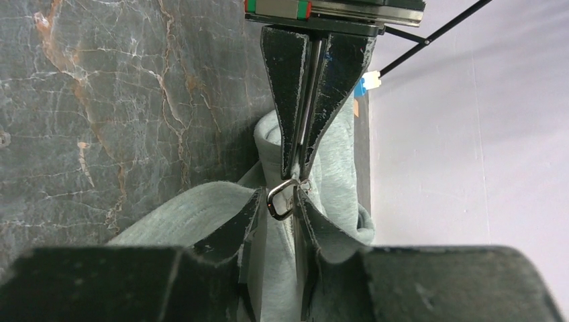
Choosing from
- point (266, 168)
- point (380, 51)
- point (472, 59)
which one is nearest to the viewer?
point (266, 168)

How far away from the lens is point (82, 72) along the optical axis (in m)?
0.15

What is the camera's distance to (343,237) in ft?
0.28

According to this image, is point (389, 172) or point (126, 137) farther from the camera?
point (389, 172)

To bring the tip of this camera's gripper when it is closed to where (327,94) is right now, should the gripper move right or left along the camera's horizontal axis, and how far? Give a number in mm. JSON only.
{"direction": "right", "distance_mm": 23}

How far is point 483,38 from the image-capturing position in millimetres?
660

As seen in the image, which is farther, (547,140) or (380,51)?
(380,51)

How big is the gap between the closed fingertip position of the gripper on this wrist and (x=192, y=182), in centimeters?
9.1

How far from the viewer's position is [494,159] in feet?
2.00

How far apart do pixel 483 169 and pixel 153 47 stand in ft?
2.21

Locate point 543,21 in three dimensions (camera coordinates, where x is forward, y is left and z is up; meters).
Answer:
(0.607, -0.548, 0.297)

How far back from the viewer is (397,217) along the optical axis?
682mm

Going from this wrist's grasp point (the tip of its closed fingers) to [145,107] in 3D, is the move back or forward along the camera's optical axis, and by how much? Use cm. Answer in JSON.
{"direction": "forward", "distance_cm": 3.4}

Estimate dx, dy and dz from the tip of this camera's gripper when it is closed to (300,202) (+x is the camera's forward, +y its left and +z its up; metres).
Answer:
(-0.030, -0.009, 0.000)

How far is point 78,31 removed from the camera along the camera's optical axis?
15.1cm

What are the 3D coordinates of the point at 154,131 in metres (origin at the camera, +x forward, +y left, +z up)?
(0.188, 0.083, 0.020)

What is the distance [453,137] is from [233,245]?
0.71 m

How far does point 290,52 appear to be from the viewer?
0.439ft

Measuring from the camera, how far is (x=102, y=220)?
0.16 metres

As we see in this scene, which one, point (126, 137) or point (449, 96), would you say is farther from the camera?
point (449, 96)

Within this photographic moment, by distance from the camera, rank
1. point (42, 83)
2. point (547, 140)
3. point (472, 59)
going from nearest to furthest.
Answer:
1. point (42, 83)
2. point (547, 140)
3. point (472, 59)

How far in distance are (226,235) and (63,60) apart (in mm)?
132

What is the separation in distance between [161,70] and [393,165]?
62.6 cm

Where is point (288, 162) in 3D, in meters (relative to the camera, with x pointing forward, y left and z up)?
(0.160, -0.003, 0.000)

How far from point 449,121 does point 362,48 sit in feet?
2.11

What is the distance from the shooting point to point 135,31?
180mm

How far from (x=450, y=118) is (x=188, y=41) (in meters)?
0.64
